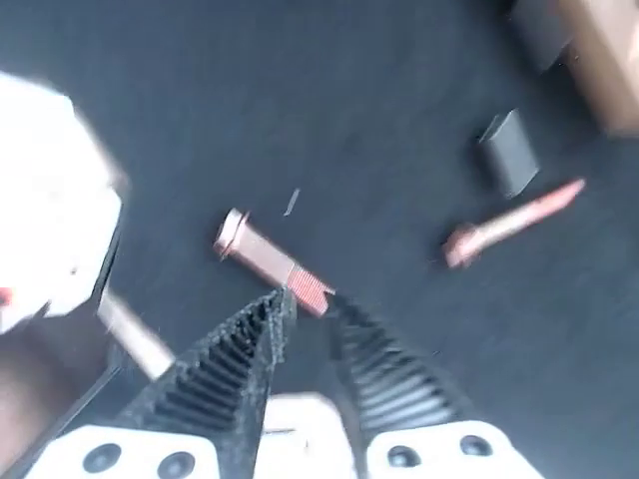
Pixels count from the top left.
Input: what depth is the loose black sleeve near (507, 150) at
Roughly is fine. Say it as you would aloud.
Output: twenty-five centimetres
Input: Determine the distance from the bolt near (270, 261) to point (448, 337). Roughly is fine. Say it as you would aloud.
Output: twelve centimetres
Input: Checking: how far is point (94, 26) from my camera right now? Roughly is fine. Say it as you would aloud.
Output: twenty-five centimetres
Input: Is point (467, 293) more distant from the camera than 18 centimetres? True or false?
Output: true
Input: Need depth of point (298, 394) from the camera. Roughly is fine. Say it as you would aloud.
Output: twenty-eight centimetres
Input: How far is the bolt near (270, 261) from me, looking through this camera? Roughly is fine. Say it as you would aloud.
Output: twenty-seven centimetres
Input: How far away from the viewer does point (602, 268) sit? Roughly is fine. Say it as you would aloud.
Output: twenty-six centimetres
